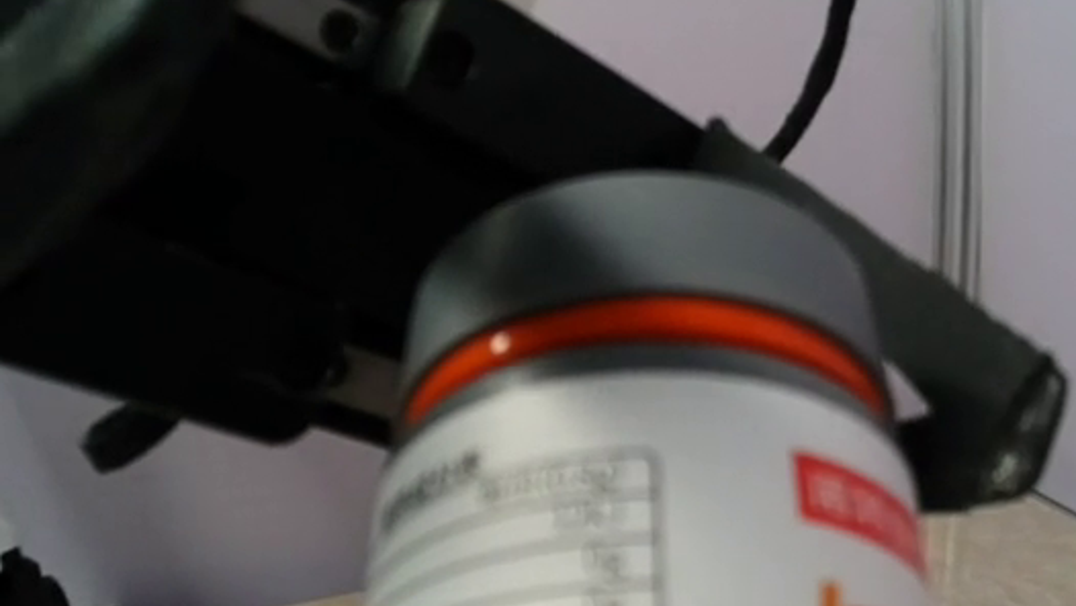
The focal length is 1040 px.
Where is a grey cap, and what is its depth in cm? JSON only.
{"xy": [629, 234], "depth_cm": 8.8}
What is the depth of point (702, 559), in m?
0.069
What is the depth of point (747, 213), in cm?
9.3
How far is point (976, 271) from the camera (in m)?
0.922
